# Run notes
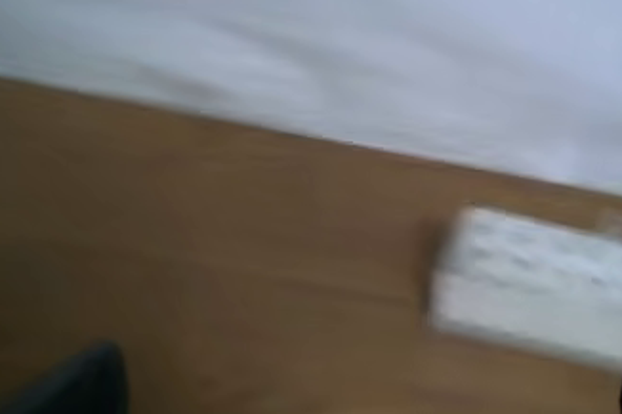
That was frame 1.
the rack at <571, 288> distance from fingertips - 37.0 cm
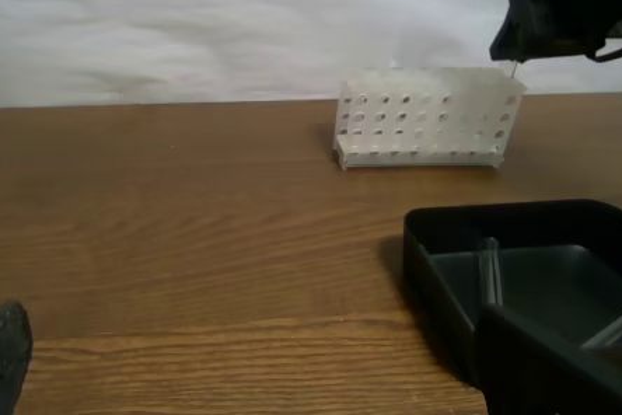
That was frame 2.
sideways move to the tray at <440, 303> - 12.0 cm to the right
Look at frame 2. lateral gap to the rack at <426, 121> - 17.1 cm to the right
